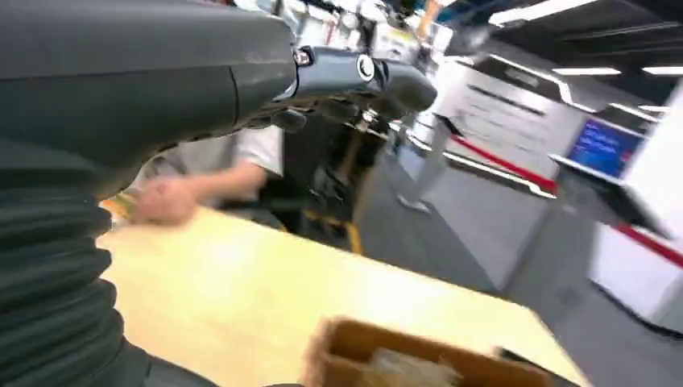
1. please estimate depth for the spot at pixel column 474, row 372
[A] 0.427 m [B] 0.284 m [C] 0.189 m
B
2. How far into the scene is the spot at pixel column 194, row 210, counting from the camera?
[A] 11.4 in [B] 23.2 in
B
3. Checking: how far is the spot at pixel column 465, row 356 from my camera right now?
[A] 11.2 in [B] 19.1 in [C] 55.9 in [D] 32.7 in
A
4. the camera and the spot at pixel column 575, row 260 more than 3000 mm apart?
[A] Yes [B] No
B
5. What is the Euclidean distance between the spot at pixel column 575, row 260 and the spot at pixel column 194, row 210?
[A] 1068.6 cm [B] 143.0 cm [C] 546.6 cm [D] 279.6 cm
B
